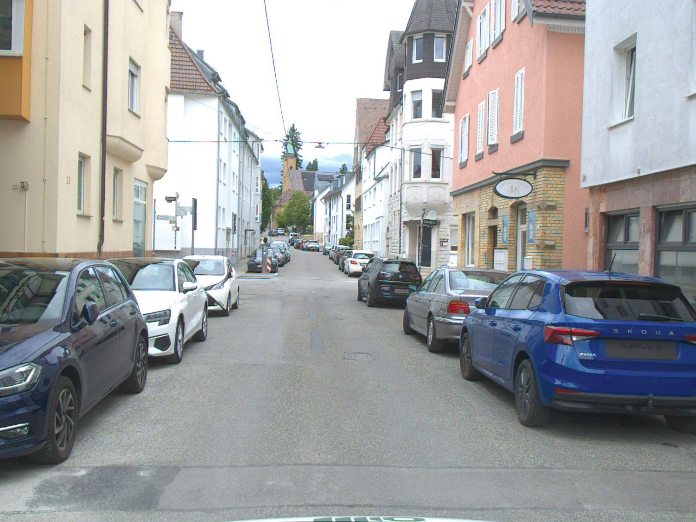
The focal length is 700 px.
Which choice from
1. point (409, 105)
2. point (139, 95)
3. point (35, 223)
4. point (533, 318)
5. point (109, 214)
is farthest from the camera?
point (409, 105)

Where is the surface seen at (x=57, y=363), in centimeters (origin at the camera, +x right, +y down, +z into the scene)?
(-211, 71, 506)

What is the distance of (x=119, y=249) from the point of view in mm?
20333

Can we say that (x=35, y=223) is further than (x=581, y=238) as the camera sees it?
No

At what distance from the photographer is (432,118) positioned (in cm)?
3975

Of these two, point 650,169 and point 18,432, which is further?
point 650,169

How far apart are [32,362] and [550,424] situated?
4.51 m

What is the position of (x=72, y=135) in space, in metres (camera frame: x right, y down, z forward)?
(-6.39, -2.78, 16.16)

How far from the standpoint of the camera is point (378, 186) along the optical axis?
196ft

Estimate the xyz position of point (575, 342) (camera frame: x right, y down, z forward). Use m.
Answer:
(2.00, 0.69, 6.24)

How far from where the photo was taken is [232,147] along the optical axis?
162 feet

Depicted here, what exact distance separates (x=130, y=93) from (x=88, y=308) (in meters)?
15.4

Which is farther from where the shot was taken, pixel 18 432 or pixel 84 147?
pixel 84 147

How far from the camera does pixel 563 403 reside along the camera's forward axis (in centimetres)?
621

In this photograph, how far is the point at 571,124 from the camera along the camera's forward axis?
1769 centimetres

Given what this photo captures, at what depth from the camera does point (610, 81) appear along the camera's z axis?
537 inches

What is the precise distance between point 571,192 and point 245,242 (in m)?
48.6

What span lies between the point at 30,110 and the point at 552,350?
13.0 metres

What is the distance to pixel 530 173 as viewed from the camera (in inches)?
726

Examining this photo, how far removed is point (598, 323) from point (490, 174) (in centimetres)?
1708

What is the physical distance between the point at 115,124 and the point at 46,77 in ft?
11.4

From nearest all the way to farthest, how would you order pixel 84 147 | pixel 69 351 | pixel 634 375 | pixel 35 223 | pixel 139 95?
pixel 69 351 < pixel 634 375 < pixel 35 223 < pixel 84 147 < pixel 139 95

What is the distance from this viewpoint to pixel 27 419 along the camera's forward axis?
4.61 meters
